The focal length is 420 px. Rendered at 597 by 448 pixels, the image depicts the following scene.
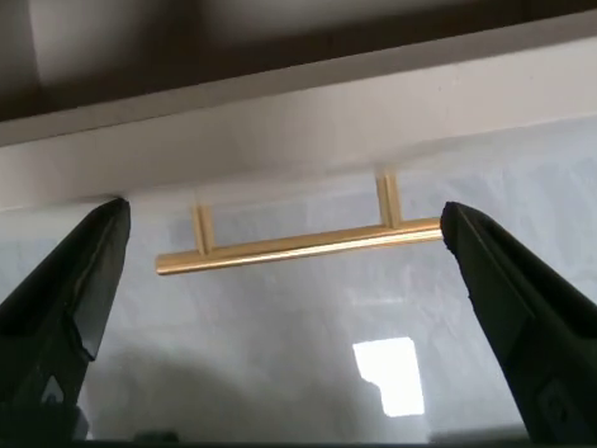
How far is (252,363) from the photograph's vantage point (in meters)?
0.67

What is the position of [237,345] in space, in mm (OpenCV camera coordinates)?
(-100, 199, 673)

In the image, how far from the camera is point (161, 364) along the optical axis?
69.1cm

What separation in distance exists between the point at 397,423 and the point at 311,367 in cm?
15.8

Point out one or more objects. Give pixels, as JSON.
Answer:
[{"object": "drawer handle", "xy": [297, 249]}]

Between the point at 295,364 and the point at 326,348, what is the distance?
57 mm

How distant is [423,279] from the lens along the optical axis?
64.4cm

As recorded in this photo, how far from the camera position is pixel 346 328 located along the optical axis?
657mm

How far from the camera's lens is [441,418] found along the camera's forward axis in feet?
2.18

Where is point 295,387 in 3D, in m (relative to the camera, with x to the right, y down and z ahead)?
(-0.005, 0.264, 0.673)

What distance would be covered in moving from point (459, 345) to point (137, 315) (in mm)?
521

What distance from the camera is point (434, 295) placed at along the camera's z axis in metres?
0.65

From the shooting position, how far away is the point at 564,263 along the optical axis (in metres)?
0.64

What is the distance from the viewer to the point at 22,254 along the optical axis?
679 mm

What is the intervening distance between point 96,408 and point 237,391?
0.25 m
